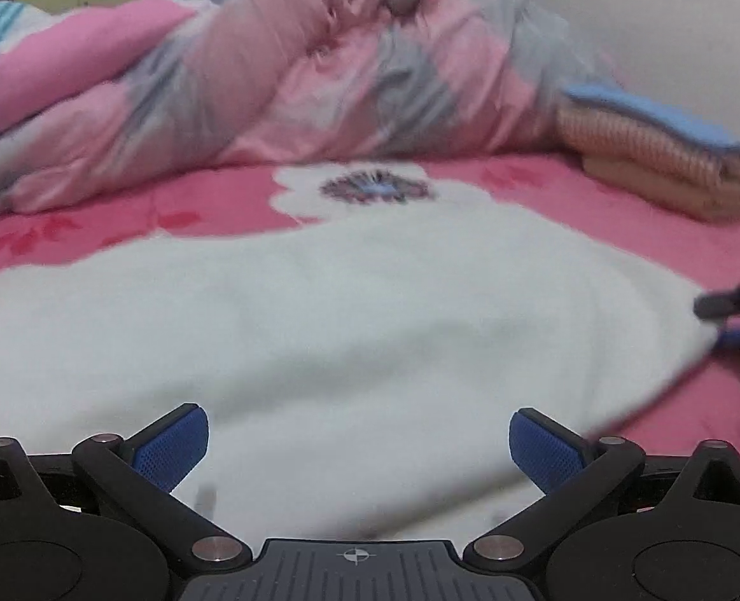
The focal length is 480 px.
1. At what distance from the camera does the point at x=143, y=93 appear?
Around 494 millimeters.
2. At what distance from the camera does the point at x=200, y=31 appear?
Around 526 millimeters.
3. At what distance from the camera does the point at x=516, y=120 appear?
Around 684 millimeters.
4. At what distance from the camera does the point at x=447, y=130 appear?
Around 634 millimeters.
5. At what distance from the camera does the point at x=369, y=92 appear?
Around 589 millimeters.
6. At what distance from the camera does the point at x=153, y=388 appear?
Around 185 millimeters.
